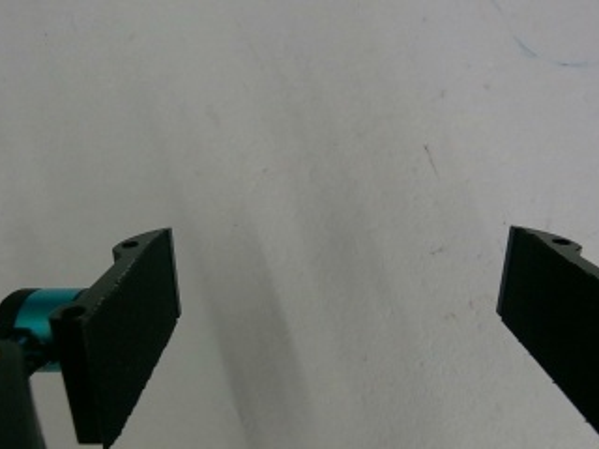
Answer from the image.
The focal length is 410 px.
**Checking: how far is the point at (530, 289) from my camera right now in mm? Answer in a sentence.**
The point at (530, 289) lies at roughly 90 mm from the camera.

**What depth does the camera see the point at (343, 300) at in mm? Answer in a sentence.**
Seen from the camera, the point at (343, 300) lies at a depth of 167 mm.

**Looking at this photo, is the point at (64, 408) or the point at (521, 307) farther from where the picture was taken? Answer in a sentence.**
Of the pair the point at (64, 408) and the point at (521, 307), the one farther out is the point at (64, 408).

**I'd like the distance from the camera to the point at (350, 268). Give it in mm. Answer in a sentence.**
The depth at the point at (350, 268) is 169 mm.

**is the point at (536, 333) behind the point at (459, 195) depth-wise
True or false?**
False.

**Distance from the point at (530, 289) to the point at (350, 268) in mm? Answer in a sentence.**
Taking depth into account, the point at (350, 268) and the point at (530, 289) are 84 mm apart.

